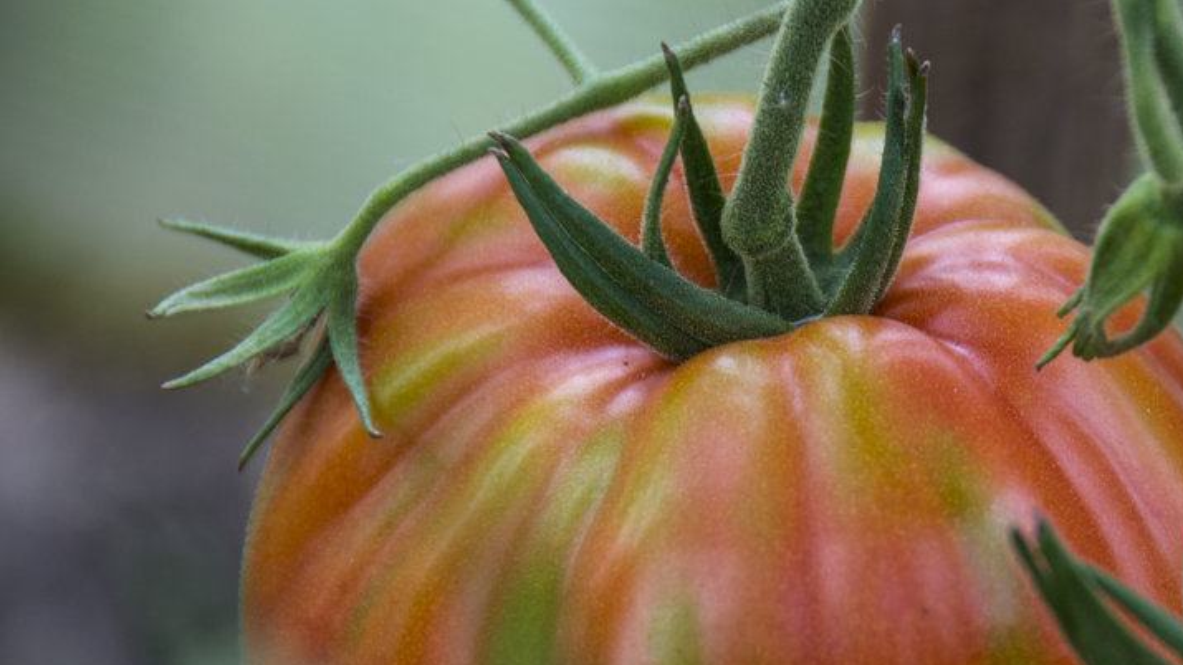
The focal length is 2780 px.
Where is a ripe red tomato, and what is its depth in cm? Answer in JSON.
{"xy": [718, 545], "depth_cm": 30.3}
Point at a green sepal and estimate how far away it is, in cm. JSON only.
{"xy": [626, 268], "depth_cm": 32.1}
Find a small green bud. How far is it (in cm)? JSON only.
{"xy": [1142, 265], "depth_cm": 26.6}
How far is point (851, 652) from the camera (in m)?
0.301
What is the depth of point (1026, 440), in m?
0.319
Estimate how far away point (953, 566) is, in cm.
30.5
